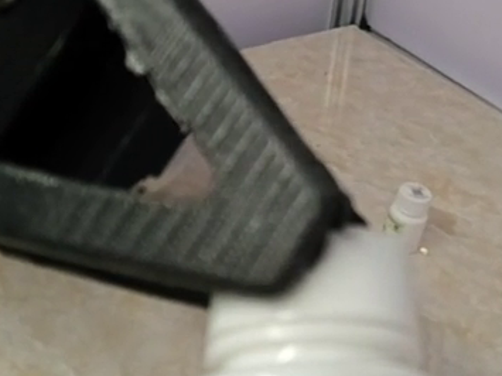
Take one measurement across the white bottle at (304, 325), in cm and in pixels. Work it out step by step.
Real size ≈ 2.7 cm
Edge pixels: (207, 325), (420, 325)
Apparent size = 420 - 207 = 213 px
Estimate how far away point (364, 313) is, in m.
0.082
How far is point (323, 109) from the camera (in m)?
0.723
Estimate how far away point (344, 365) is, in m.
0.077
